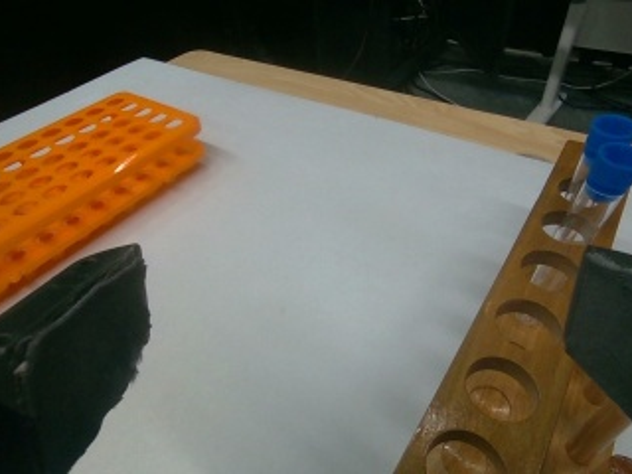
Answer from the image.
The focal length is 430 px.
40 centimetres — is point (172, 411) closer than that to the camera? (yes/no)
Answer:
Yes
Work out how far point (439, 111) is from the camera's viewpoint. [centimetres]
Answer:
48.5 centimetres
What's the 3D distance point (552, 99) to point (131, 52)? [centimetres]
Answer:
142.3 centimetres
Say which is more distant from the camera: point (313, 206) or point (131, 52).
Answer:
Point (131, 52)
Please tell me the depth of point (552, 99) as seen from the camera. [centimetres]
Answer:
154.4 centimetres
